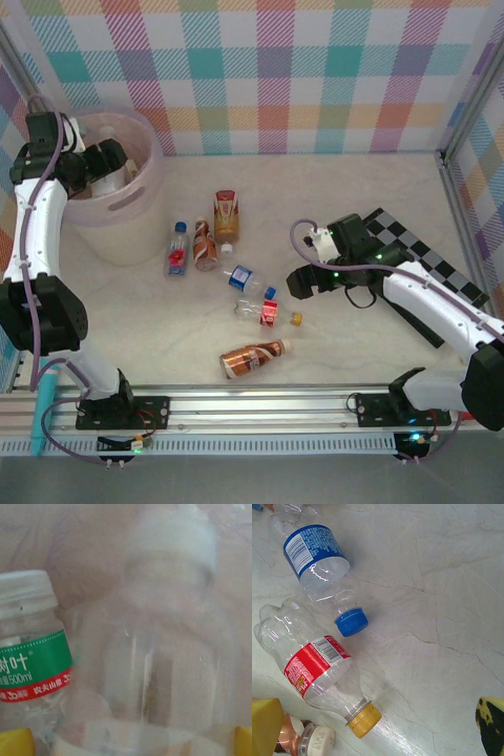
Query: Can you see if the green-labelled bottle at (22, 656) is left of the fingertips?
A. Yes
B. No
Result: A. Yes
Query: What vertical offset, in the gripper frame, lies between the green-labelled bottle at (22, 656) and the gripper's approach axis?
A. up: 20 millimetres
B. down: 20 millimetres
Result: A. up: 20 millimetres
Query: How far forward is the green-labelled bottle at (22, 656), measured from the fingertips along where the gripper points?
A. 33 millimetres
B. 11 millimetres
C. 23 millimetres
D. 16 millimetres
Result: A. 33 millimetres
